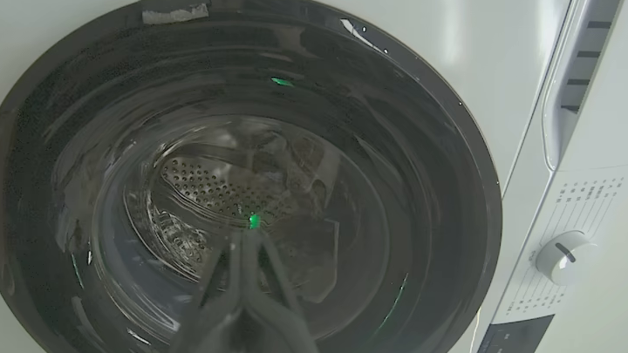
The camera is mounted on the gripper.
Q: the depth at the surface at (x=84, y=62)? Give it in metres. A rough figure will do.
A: About 0.32 metres.
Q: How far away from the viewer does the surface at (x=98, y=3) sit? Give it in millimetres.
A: It's roughly 332 millimetres from the lens.
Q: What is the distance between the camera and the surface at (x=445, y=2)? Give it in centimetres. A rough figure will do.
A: The depth is 35 centimetres.
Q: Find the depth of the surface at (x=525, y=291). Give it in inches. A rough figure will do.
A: It's roughly 21 inches from the lens.
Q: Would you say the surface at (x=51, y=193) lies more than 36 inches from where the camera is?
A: No.
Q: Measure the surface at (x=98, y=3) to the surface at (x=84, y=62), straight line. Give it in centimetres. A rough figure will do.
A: Somewhere around 5 centimetres.
